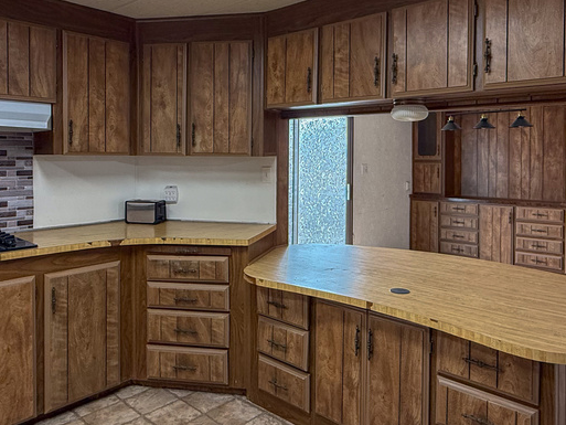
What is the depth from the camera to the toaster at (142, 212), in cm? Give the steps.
Edges: (124, 211), (166, 212)
Actual size across the view ≈ 29.4 cm
Apparent size = √((166 - 124)² + (212 - 211)²) = 42 px
Focal length ≈ 460 px
Depth = focal length × actual size / apparent size = 460 × 29.4 / 42 = 322.0 cm
